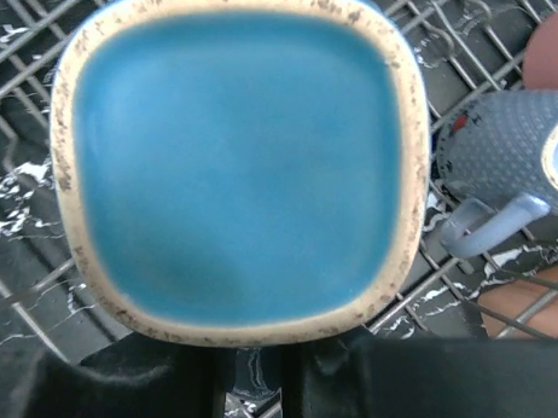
So how far away from us is the point at (288, 82) in this picture in cm? Leave out the unit.
6.2

I'm wondering how far the point at (164, 102) is from the point at (460, 13). Measure in cm. Leave out the unit.
27.8

what depth is the point at (524, 110) at
Measure in cm. Leave out the unit.
21.5

Depth reading at the point at (164, 102) in cm? Leave out the unit.
6.2

Please verify whether the lens is less than 10 centimeters from the point at (446, 282).
No.

depth of the point at (460, 13)
Measure in cm. Leave out the unit.
28.7

